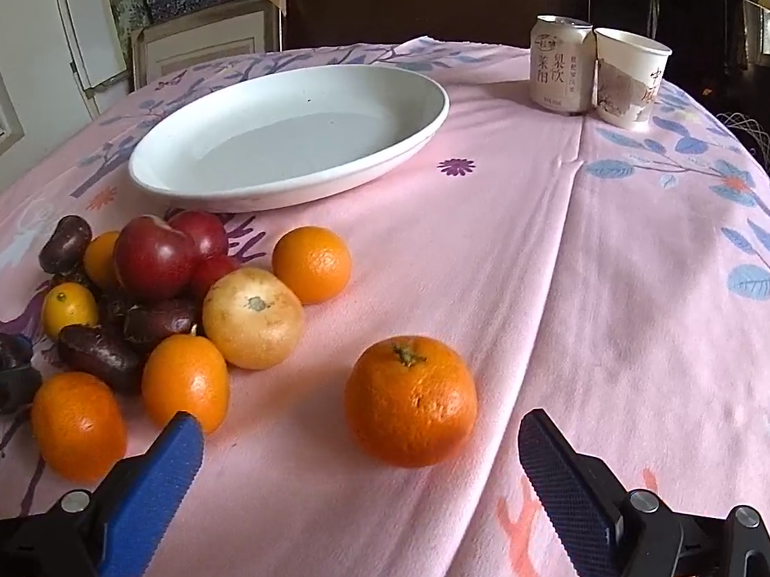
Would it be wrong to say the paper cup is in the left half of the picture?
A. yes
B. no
A
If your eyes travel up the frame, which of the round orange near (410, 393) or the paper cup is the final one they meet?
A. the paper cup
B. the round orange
A
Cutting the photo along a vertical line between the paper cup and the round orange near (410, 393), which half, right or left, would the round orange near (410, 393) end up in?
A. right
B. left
B
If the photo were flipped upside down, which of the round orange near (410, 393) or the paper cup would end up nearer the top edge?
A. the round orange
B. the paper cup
A
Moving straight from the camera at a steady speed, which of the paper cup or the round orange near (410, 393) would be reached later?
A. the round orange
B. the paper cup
B
